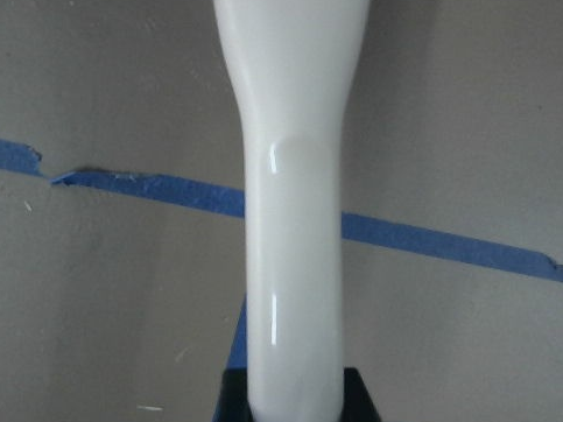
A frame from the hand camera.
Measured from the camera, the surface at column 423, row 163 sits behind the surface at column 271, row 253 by 7.0 cm.
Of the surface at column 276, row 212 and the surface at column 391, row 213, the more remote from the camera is the surface at column 391, row 213.
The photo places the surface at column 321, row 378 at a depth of 12.7 cm.
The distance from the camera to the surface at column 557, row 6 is 18.0 cm.
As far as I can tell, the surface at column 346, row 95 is 12.7 cm from the camera.
